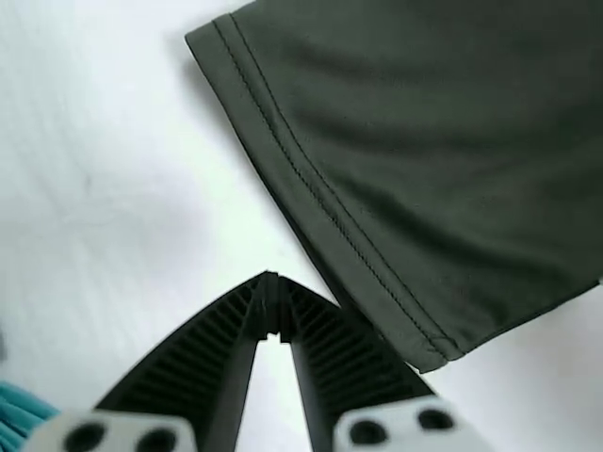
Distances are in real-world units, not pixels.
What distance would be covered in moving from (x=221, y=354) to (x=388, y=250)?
96mm

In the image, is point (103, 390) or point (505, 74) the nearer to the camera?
point (505, 74)

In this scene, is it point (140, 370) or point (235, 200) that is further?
point (235, 200)

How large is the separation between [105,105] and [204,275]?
0.267 feet

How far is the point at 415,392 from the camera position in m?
0.084

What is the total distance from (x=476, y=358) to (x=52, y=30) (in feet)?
0.733

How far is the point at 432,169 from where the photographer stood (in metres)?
0.169

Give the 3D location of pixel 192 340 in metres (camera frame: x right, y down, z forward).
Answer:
(-0.025, 0.027, 0.099)

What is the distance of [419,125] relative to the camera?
0.167 meters

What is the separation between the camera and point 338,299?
18.3 centimetres

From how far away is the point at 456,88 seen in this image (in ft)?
0.537

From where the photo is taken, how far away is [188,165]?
0.585 ft

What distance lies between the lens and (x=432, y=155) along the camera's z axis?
168 millimetres

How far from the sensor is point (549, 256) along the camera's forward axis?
171mm

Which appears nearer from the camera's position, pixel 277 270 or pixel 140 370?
pixel 140 370

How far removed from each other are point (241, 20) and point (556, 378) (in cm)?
19.7

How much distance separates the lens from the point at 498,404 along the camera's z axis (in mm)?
189

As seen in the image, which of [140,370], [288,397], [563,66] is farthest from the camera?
[288,397]

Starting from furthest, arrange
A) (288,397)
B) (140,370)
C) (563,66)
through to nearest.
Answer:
(288,397), (563,66), (140,370)

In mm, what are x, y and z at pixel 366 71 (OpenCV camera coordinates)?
(25, -60, 164)

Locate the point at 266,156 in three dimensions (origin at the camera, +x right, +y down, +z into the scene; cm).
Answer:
(-1.4, -2.8, 17.0)

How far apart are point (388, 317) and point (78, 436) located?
0.125m

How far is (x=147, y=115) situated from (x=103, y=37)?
3.4 cm
